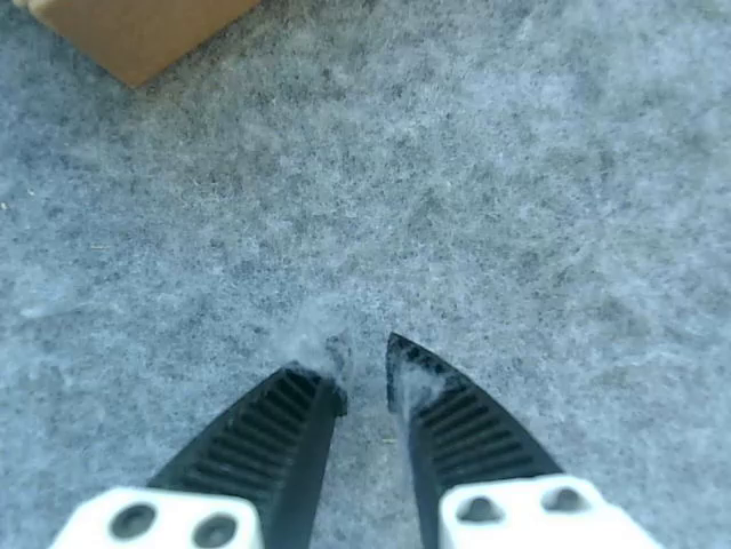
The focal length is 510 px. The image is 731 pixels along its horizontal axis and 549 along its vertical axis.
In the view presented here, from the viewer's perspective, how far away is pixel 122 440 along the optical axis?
0.136m

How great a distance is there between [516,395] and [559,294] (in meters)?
0.027

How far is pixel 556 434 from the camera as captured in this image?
0.128 metres

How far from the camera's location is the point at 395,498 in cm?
13.0

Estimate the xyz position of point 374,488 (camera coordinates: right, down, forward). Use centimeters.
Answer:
(0.2, 5.4, 13.1)

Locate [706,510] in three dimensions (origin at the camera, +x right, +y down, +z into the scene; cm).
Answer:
(8.3, 5.8, 12.5)

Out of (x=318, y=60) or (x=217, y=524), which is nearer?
(x=217, y=524)

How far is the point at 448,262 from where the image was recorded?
5.21 inches

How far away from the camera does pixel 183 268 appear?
0.453ft

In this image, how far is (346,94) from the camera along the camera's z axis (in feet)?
0.449

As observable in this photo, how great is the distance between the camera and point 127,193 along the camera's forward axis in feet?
0.460

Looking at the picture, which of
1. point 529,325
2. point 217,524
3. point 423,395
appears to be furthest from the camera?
point 529,325

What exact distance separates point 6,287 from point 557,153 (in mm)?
152

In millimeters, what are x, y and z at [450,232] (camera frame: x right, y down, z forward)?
(22, -10, 133)

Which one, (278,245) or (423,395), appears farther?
(278,245)

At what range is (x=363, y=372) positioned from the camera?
0.132 meters

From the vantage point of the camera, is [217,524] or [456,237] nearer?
[217,524]

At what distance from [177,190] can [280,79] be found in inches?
1.60

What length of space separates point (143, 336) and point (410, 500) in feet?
0.267

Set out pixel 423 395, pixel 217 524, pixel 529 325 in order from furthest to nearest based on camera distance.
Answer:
1. pixel 529 325
2. pixel 423 395
3. pixel 217 524

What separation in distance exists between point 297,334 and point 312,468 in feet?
0.130

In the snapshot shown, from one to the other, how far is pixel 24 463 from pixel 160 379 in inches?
1.71

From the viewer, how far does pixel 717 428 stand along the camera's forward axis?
126mm
